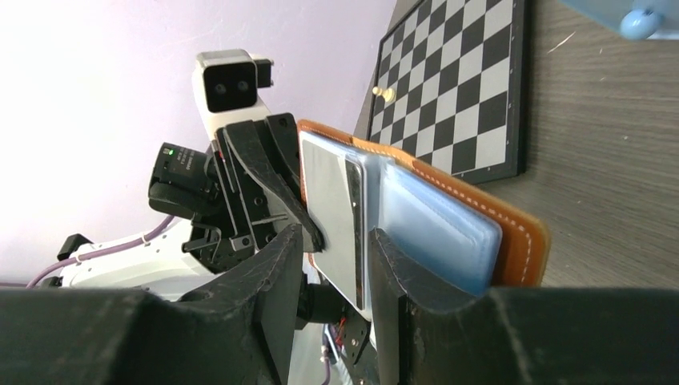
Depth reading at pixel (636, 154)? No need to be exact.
0.23 m
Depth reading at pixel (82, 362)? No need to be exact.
0.03 m
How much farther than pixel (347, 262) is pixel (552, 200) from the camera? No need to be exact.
0.09 m
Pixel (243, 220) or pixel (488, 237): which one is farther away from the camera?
Pixel (243, 220)
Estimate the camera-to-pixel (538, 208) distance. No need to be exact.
0.29 m
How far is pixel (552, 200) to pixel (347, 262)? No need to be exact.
0.20 m
